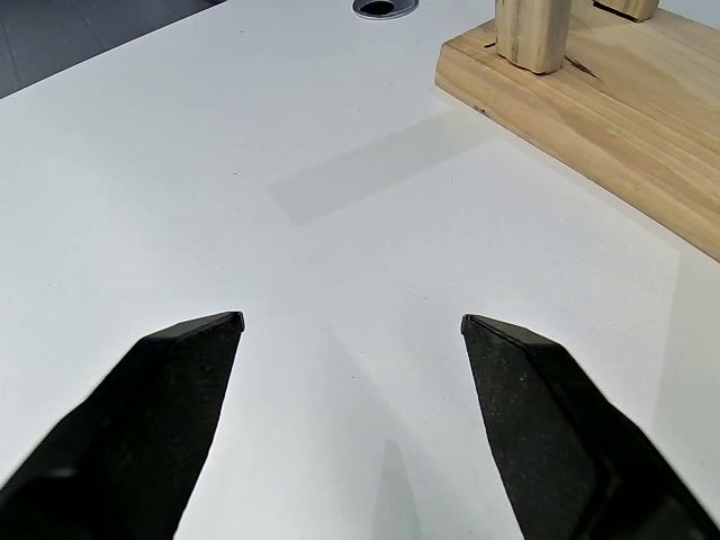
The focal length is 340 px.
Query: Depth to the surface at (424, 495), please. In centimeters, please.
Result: About 12 centimeters
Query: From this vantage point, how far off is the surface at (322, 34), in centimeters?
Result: About 30 centimeters
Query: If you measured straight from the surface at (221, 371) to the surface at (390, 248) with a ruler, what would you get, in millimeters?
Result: About 117 millimeters
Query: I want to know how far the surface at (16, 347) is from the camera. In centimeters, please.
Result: About 17 centimeters
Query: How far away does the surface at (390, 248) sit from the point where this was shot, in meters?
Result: About 0.18 meters
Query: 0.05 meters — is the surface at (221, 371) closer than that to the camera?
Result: No
